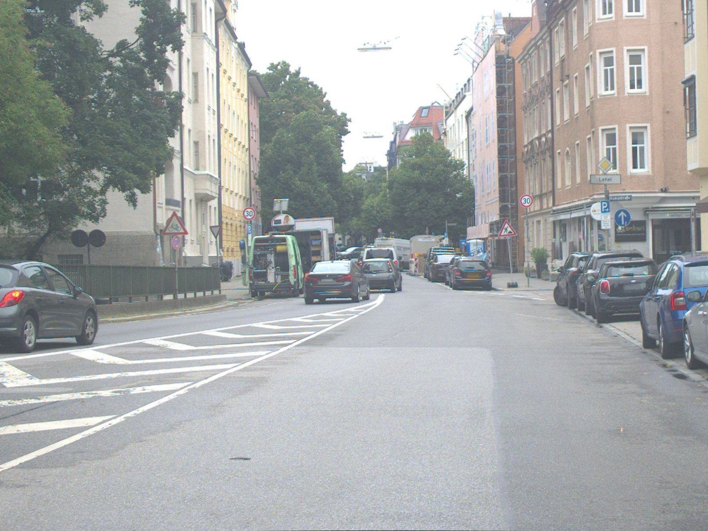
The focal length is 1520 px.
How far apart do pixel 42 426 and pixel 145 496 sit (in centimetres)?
409

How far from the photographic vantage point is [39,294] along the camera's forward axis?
23.8 metres

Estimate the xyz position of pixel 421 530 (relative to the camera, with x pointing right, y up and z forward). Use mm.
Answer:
(376, -1459, 8410)

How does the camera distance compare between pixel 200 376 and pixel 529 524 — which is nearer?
pixel 529 524

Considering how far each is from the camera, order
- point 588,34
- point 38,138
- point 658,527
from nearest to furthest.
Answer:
point 658,527 → point 38,138 → point 588,34

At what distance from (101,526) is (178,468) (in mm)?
2382

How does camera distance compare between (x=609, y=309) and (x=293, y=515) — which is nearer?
(x=293, y=515)

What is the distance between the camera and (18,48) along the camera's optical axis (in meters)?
34.3

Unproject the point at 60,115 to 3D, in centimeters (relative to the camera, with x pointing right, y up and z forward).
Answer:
(-725, 369, 3759)

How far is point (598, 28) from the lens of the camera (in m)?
72.1

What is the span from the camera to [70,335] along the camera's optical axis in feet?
82.3

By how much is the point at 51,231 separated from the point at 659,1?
2871 centimetres

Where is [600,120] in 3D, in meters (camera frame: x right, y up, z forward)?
(11.76, 6.88, 72.21)

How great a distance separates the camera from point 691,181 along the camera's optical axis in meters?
65.9

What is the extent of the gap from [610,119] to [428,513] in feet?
193

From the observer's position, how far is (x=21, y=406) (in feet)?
50.1

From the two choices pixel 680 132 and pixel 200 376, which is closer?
pixel 200 376

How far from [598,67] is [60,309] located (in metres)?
51.8

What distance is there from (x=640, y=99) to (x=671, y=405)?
51.5 m

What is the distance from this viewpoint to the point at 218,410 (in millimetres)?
15013

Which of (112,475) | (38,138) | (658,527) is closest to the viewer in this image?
(658,527)

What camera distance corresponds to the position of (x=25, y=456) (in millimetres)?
11525

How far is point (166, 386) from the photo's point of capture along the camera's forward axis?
17.6 metres
